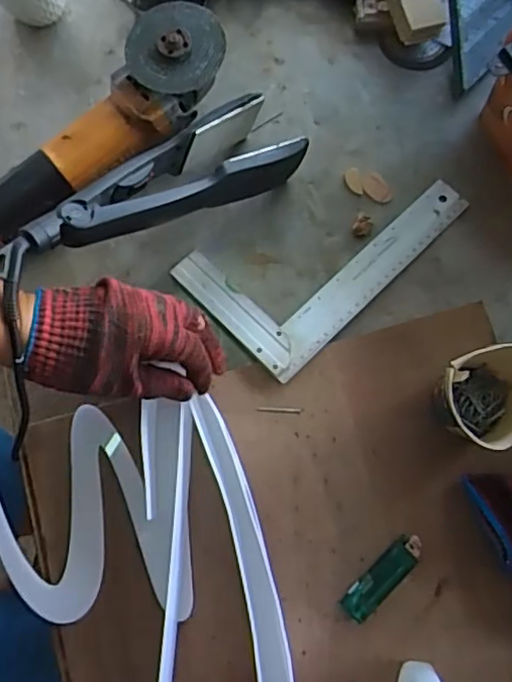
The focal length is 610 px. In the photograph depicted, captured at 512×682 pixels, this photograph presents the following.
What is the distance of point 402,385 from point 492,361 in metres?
0.08

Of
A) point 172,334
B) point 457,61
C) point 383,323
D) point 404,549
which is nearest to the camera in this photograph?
point 172,334

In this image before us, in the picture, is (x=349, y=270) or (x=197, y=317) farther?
(x=349, y=270)

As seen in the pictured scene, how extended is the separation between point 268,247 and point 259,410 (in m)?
0.16

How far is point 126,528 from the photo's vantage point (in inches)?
20.35

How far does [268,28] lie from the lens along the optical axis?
63.5 centimetres

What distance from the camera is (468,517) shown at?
506 millimetres

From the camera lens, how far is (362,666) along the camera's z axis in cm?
49.4

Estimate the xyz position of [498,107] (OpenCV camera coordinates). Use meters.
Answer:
(0.229, -0.221, 0.562)

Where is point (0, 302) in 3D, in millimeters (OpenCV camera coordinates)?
(-173, -27, 414)

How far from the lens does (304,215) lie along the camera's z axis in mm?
589

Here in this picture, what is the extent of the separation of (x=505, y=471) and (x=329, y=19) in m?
0.48

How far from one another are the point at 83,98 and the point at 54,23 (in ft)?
0.31

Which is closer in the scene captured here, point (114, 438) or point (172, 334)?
point (172, 334)

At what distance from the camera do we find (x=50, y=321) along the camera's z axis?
16.70 inches

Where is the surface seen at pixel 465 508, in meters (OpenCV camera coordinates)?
(0.173, 0.139, 0.508)

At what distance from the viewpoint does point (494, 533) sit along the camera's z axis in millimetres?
493

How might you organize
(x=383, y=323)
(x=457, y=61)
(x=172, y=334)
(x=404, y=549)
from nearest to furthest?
(x=172, y=334), (x=404, y=549), (x=383, y=323), (x=457, y=61)

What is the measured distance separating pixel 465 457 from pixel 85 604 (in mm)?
335

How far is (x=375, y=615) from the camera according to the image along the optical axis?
1.649 feet

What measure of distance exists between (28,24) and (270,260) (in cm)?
35.8

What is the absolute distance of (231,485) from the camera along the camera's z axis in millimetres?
499
